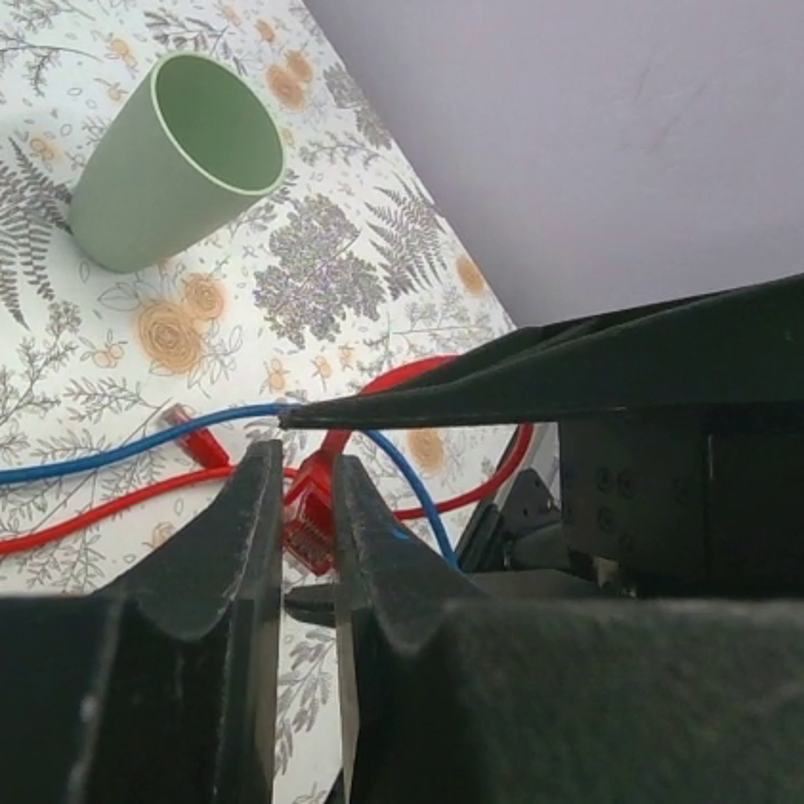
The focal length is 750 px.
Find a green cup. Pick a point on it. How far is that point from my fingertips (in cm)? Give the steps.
Where the fingertips would meet: at (308, 468), depth ≈ 14.9 cm
Green cup: at (153, 190), depth ≈ 34.1 cm
Ahead = object depth − fingertip depth = 34.1 − 14.9 = 19.2 cm
Right of the fingertips ≈ -7.2 cm
Down from the fingertips ≈ -10.3 cm
Straight-line distance = √(ahead² + right² + down²) = √(19.2² + (-7.2)² + (-10.3)²) = 22.9 cm
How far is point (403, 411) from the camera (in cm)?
15.9
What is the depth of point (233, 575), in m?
0.085
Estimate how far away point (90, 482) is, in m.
0.350
